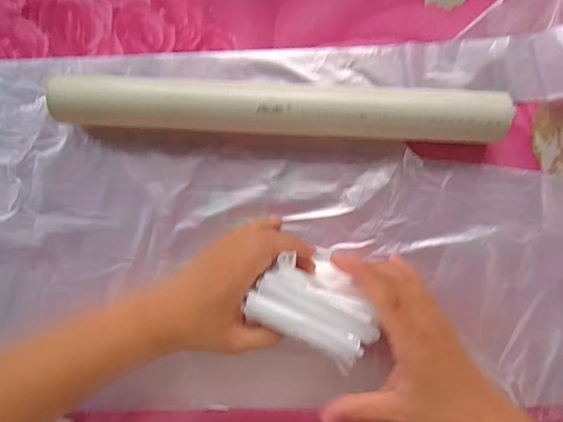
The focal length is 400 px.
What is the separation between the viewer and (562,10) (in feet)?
1.09

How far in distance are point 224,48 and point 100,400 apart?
0.32m

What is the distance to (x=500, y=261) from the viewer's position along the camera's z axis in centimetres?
33.1

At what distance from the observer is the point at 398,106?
0.30m

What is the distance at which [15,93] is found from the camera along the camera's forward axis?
0.35 metres

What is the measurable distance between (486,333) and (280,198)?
206 mm

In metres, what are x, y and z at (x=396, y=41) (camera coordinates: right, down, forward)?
(0.099, -0.146, 0.341)

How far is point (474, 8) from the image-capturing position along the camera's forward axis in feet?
1.11

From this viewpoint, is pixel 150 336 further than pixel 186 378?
No

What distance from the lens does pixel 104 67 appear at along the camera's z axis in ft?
1.14

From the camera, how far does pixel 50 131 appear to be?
350 millimetres

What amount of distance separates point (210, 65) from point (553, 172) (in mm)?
304

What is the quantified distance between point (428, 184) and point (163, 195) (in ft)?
0.74

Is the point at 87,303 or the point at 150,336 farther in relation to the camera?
the point at 87,303

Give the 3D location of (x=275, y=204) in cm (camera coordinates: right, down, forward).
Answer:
(-0.5, -0.6, 34.0)

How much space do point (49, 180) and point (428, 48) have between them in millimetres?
346

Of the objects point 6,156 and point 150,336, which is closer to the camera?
point 150,336

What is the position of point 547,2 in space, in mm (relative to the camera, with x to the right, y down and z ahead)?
(224, -175, 334)

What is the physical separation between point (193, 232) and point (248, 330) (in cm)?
10.2

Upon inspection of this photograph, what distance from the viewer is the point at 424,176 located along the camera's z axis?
337 mm

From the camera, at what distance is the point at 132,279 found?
1.125 feet
